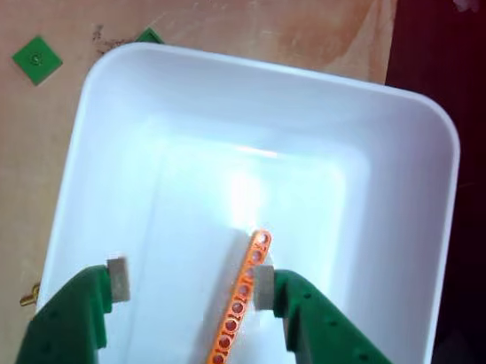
[request] To pick up the green square Lego tile @ x=37, y=59, how wide is it across? Measure in m. A rough figure will do. Reply in plain English.
[reply] Around 0.03 m across.
[request] Tell me how far into the scene the plywood table @ x=0, y=158 sits, measured from the camera. Measure in m. A rough figure will do. Reply in plain English.
[reply] It's 0.26 m away.
